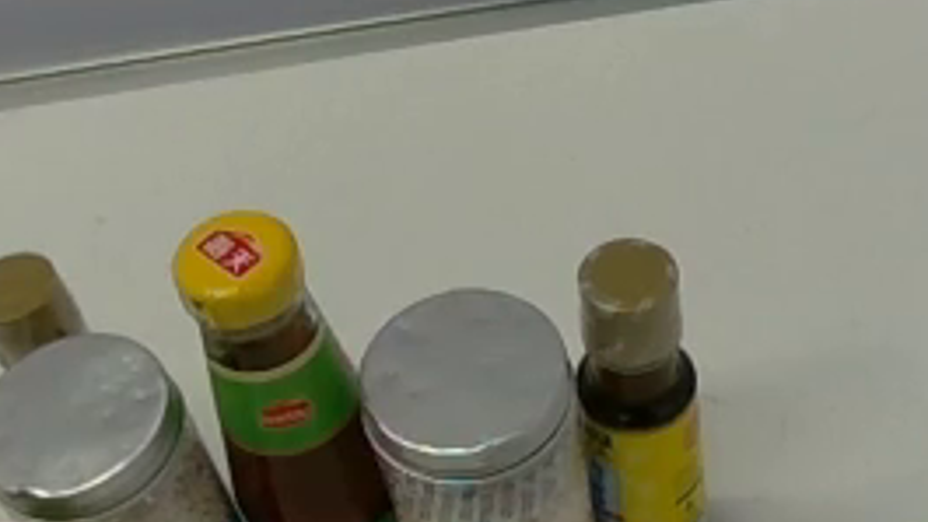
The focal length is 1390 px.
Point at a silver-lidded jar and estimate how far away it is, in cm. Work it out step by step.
Location: (467, 380)
Endpoints: (398, 508), (582, 482)
Apparent span = √((582 - 398)² + (508 - 482)²) = 186 px
Physical span ≈ 5.2 cm
Distance = focal length · physical span / apparent span = 1390 · 5.2 / 186 = 38.9 cm
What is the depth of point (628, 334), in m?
0.379
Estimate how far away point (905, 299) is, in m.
0.549
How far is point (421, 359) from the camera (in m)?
0.374
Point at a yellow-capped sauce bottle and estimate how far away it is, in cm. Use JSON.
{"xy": [639, 380], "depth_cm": 39.5}
